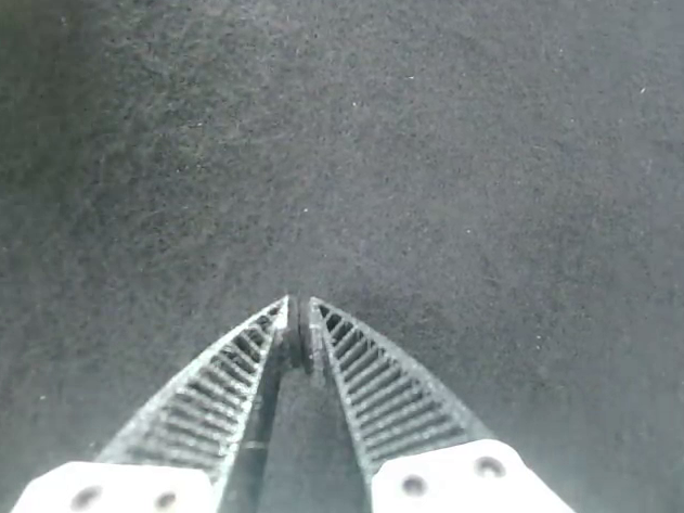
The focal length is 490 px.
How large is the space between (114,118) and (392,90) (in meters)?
0.092

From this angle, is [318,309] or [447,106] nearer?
[318,309]

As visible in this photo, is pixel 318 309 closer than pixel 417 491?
No

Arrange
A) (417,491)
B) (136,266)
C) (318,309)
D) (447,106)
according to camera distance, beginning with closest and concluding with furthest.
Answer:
(417,491), (318,309), (136,266), (447,106)

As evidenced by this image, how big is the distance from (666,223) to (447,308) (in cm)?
9.3

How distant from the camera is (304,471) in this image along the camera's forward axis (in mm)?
145

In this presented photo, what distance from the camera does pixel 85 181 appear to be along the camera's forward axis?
14.8 cm

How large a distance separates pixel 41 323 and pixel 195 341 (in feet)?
0.140

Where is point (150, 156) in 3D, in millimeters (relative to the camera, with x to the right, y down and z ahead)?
(-60, -31, 153)

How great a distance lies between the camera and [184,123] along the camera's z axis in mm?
157

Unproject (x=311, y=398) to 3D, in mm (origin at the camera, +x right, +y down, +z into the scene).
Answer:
(-9, 42, 147)

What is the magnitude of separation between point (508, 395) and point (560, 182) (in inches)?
3.07

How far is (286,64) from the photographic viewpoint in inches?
6.57

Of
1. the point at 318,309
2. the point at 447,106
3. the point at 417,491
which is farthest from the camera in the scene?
the point at 447,106

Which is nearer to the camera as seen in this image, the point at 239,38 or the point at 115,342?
the point at 115,342

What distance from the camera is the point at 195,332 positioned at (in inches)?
5.79

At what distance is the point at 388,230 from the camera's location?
164mm

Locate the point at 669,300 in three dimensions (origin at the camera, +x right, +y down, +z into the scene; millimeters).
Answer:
(118, 16, 180)

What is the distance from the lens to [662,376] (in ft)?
0.571

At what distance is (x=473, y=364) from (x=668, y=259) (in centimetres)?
8.7

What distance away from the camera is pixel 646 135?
0.190 m

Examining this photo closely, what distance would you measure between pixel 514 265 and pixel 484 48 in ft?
0.267

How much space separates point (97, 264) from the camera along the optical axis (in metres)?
0.145
